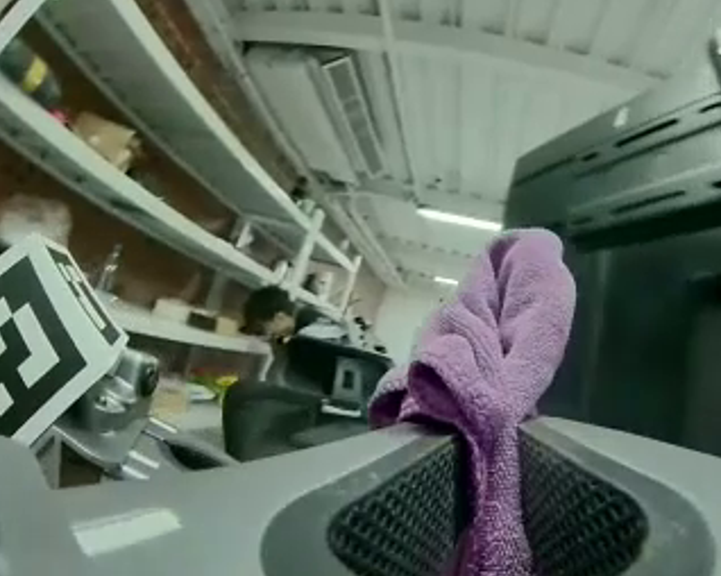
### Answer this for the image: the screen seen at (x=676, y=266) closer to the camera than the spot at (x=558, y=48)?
Yep

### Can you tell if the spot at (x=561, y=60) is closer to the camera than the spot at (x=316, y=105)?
Yep

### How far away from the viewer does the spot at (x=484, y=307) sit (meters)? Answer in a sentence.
The distance from the camera to the spot at (x=484, y=307) is 0.11 metres.

